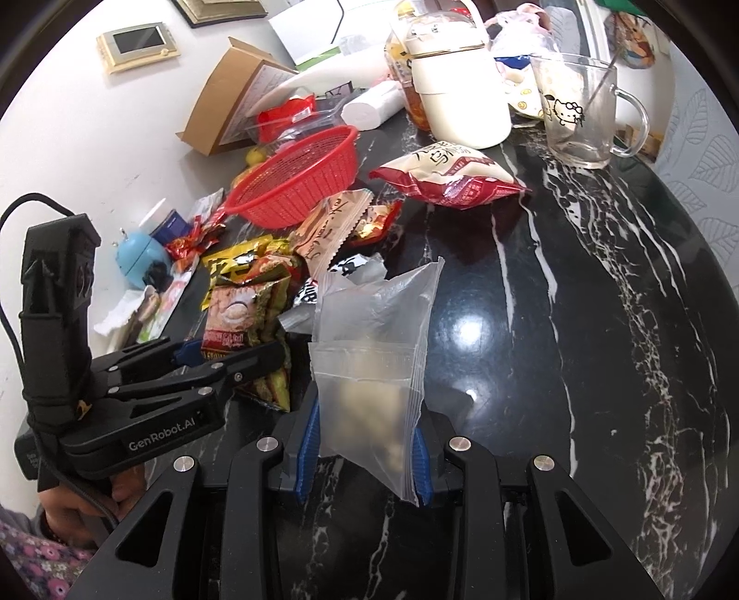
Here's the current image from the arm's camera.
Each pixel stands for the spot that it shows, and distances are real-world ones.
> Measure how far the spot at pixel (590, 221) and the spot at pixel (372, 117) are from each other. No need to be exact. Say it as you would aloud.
Thirty-nine centimetres
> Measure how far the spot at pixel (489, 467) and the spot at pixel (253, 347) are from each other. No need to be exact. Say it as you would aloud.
Fourteen centimetres
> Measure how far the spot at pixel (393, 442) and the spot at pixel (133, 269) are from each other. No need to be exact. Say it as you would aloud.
Forty-eight centimetres
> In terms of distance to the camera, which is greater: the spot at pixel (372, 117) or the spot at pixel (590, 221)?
The spot at pixel (372, 117)
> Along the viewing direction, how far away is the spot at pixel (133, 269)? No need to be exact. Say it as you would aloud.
Thirty-five centimetres
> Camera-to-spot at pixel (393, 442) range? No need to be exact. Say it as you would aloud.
Nine centimetres
